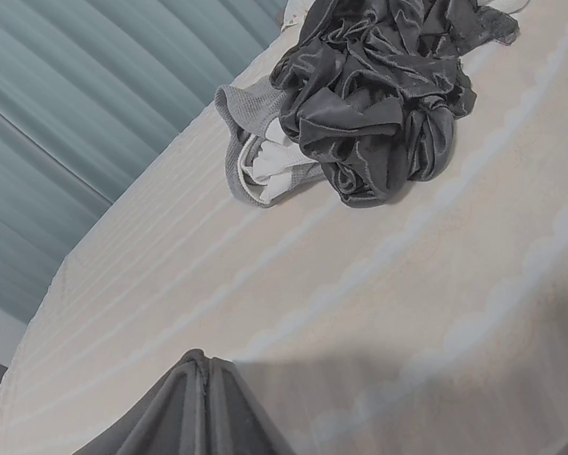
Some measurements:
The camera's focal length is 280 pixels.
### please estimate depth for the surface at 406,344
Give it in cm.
Around 14.7 cm

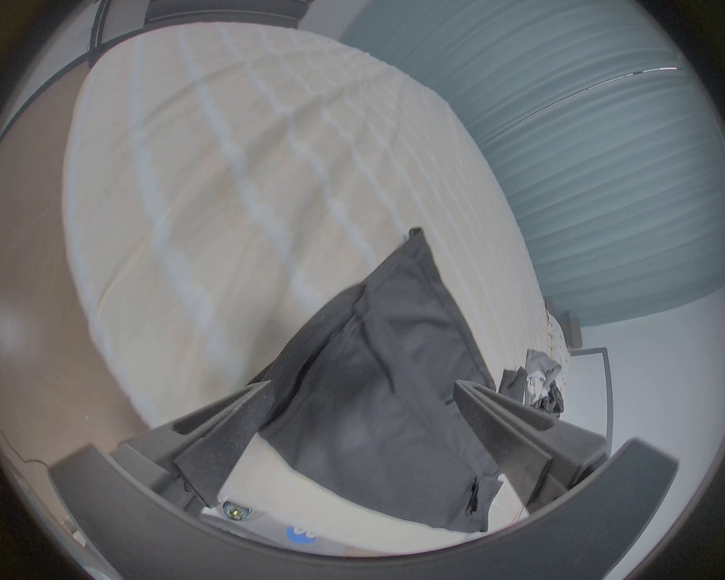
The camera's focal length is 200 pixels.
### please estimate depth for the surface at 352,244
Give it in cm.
Around 19.0 cm

